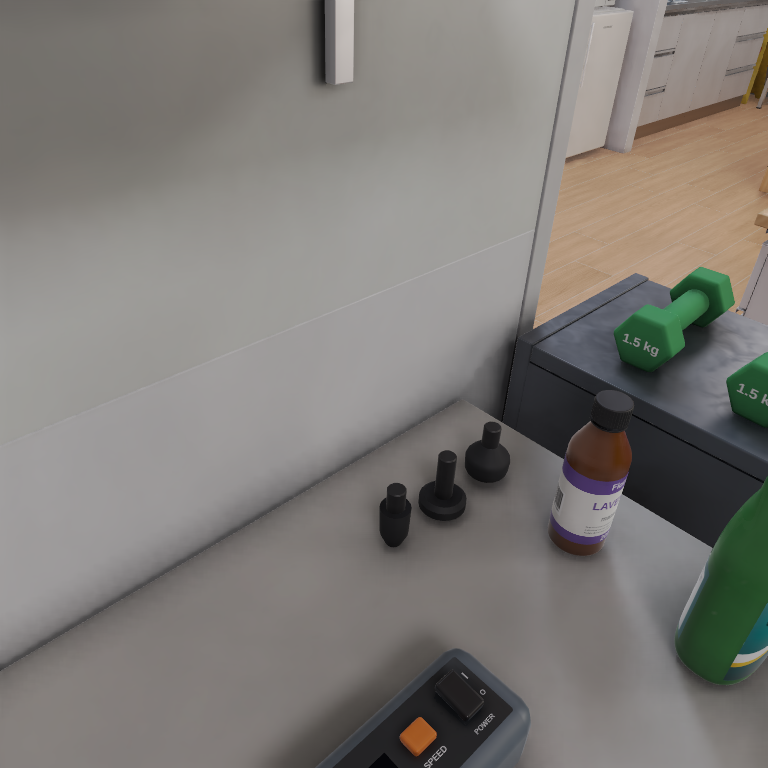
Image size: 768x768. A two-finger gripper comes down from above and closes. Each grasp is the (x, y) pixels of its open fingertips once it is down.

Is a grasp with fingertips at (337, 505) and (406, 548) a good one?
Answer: No

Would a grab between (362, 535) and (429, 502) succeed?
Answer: Yes

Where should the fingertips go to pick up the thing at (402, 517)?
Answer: [[366, 516], [424, 519]]

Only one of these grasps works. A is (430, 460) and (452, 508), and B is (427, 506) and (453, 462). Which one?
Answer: A

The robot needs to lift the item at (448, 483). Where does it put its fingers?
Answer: [[422, 482], [465, 488]]

